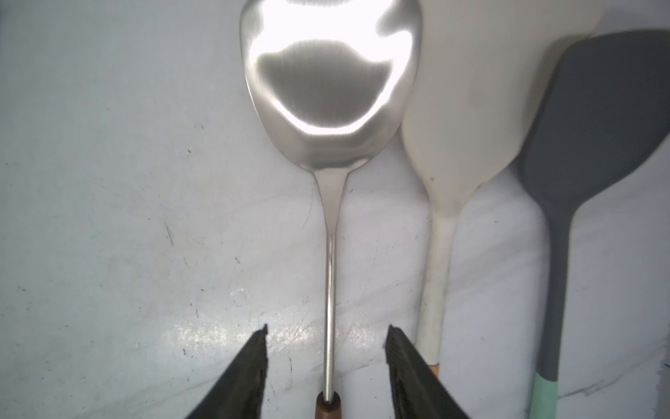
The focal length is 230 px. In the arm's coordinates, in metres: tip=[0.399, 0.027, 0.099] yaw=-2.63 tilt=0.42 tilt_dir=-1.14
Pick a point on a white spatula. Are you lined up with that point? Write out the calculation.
White spatula: pixel (464, 109)
Where the gripper would land: (323, 279)
Offset right in the image ≈ 0.081 m
Offset up in the image ≈ 0.103 m
Image right, in the arm's axes = (cos(yaw), sin(yaw)) = (cos(-2.63), sin(-2.63)) = (-0.872, -0.490)
Image up, in the arm's axes = (-sin(yaw), cos(yaw)) = (0.490, -0.872)
Move = offset right * image right + offset up * image up = 0.081 * (-0.872, -0.490) + 0.103 * (0.490, -0.872) = (-0.020, -0.130) m
New position = tip + move = (0.399, 0.027) + (-0.020, -0.130) = (0.379, -0.103) m
Distance to move = sqrt((-0.020)^2 + (-0.130)^2) = 0.132 m
Lined up (within 0.02 m)? 0.132 >= 0.02, so no
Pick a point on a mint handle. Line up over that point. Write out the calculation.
Mint handle: pixel (544, 400)
Where the gripper would land: (323, 279)
Offset right in the image ≈ 0.164 m
Offset up in the image ≈ -0.084 m
Image right, in the arm's axes = (cos(yaw), sin(yaw)) = (cos(-2.63), sin(-2.63)) = (-0.872, -0.490)
Image up, in the arm's axes = (-sin(yaw), cos(yaw)) = (0.490, -0.872)
Move = offset right * image right + offset up * image up = 0.164 * (-0.872, -0.490) + (-0.084) * (0.490, -0.872) = (-0.184, -0.007) m
New position = tip + move = (0.399, 0.027) + (-0.184, -0.007) = (0.215, 0.020) m
Distance to move = sqrt((-0.184)^2 + (-0.007)^2) = 0.184 m
Lined up before moving (within 0.02 m)? 0.184 >= 0.02, so no
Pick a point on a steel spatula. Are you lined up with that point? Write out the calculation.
Steel spatula: pixel (332, 90)
Where the gripper would land: (323, 279)
Offset right in the image ≈ 0.004 m
Offset up in the image ≈ 0.110 m
Image right, in the arm's axes = (cos(yaw), sin(yaw)) = (cos(-2.63), sin(-2.63)) = (-0.872, -0.490)
Image up, in the arm's axes = (-sin(yaw), cos(yaw)) = (0.490, -0.872)
Move = offset right * image right + offset up * image up = 0.004 * (-0.872, -0.490) + 0.110 * (0.490, -0.872) = (0.050, -0.098) m
New position = tip + move = (0.399, 0.027) + (0.050, -0.098) = (0.449, -0.071) m
Distance to move = sqrt(0.050^2 + (-0.098)^2) = 0.110 m
Lined up (within 0.02 m)? 0.110 >= 0.02, so no
